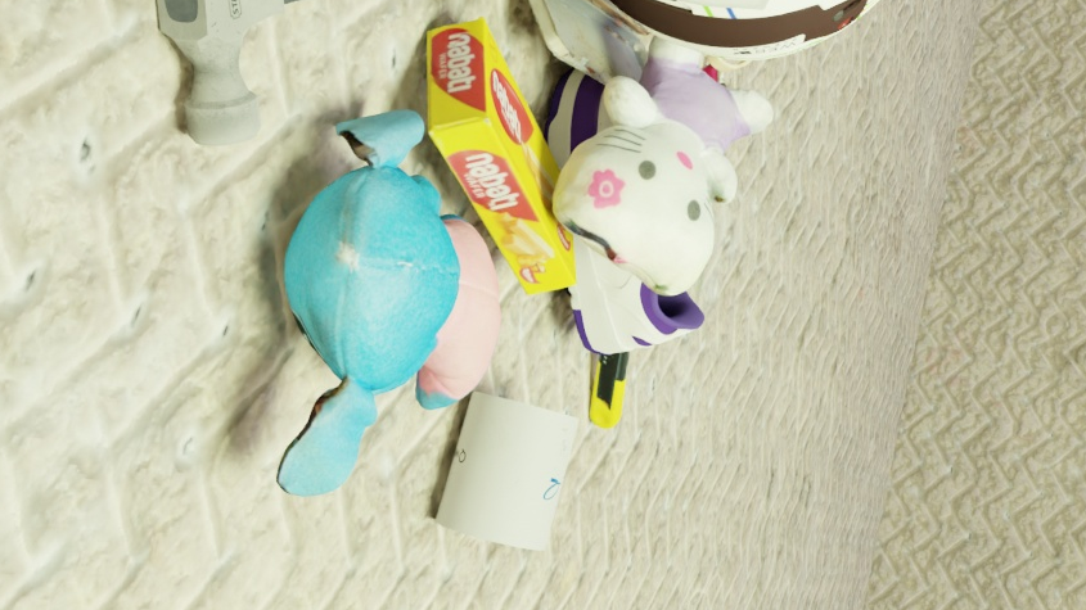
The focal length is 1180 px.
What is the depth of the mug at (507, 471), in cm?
89.1
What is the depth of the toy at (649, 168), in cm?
88.1
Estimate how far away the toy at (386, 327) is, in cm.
70.0
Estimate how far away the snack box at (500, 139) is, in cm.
81.5
